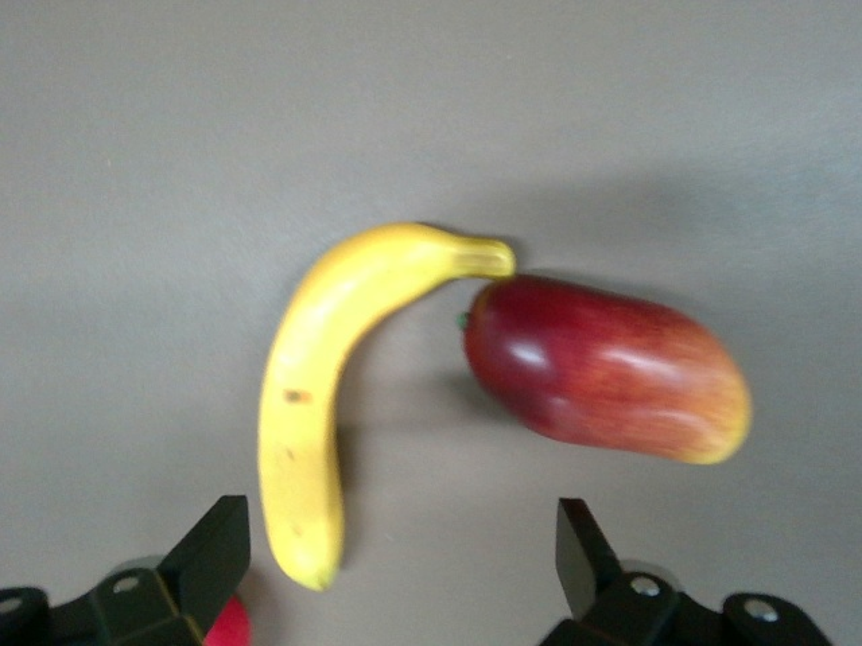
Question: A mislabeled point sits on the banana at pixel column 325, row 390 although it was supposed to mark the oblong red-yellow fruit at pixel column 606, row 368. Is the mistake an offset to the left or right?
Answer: Left

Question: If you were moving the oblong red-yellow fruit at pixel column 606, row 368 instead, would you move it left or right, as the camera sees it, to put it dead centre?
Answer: Left

